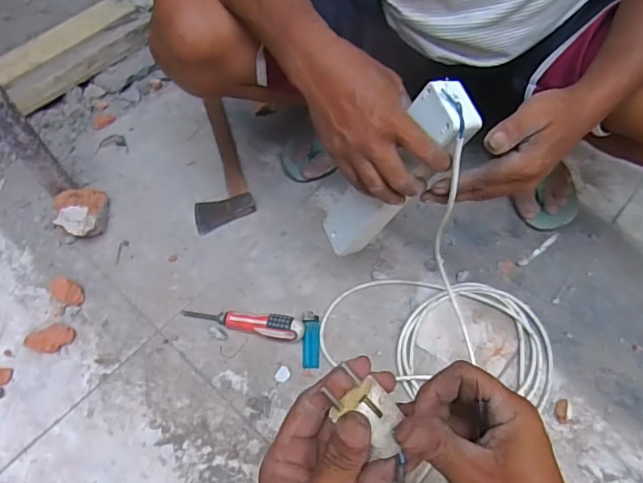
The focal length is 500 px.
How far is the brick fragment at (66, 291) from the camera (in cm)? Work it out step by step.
Edges: (49, 291), (84, 291)
Real size across the line of sight ~ 5.1 cm
Apparent size = 84 - 49 = 35 px
Depth = focal length * real size / apparent size = 500 * 5.1 / 35 = 72.9 cm
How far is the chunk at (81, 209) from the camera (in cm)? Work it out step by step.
Edges: (53, 203), (109, 203)
Real size across the line of sight ~ 8.9 cm
Apparent size = 109 - 53 = 56 px
Depth = focal length * real size / apparent size = 500 * 8.9 / 56 = 79.5 cm
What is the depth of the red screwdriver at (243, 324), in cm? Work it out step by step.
Edges: (181, 313), (304, 330)
Real size across the line of sight ~ 17.5 cm
Apparent size = sqrt((304 - 181)**2 + (330 - 313)**2) = 124 px
Depth = focal length * real size / apparent size = 500 * 17.5 / 124 = 70.6 cm
